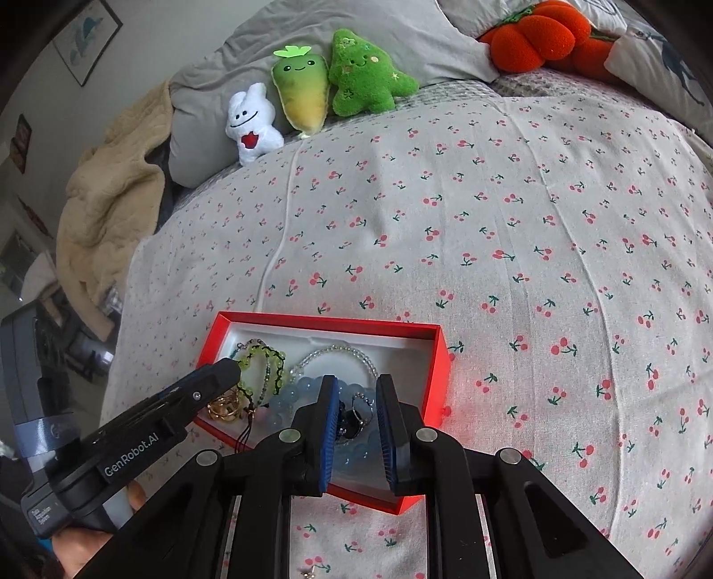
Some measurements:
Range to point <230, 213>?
Point <230, 213> lies at roughly 37.3 centimeters from the camera.
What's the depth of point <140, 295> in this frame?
The photo places point <140, 295> at a depth of 50.6 centimeters.
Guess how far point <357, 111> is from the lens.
Relative to the camera, point <357, 111> sits at a depth of 42.2 centimeters.
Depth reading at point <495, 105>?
Looking through the camera, point <495, 105> is about 25.6 centimeters away.
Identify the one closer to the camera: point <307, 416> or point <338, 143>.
For point <307, 416> versus point <338, 143>, closer to the camera is point <307, 416>.
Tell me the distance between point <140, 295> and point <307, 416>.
Going straight from point <140, 295> to point <307, 416> covers 65.7 centimeters.
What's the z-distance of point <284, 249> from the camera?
In this image, the depth of point <284, 249> is roughly 30.2 centimeters.
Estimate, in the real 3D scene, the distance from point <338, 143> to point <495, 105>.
The actual distance between point <338, 143> and point <495, 105> is close to 22.7 centimeters.
